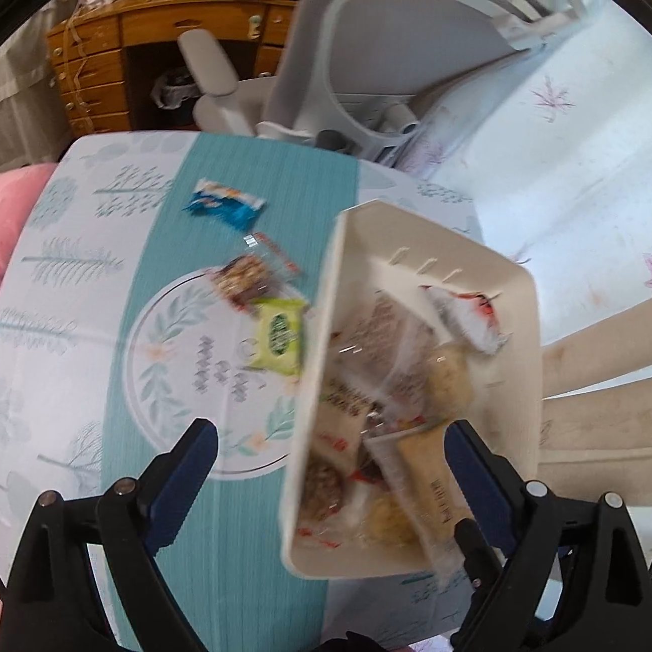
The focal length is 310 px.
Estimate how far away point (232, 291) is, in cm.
26.3
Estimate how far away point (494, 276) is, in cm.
32.7
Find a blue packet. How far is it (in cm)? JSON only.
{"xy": [233, 207], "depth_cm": 29.5}
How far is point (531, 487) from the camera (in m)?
0.067
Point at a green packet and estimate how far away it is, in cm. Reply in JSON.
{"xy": [278, 351], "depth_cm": 27.4}
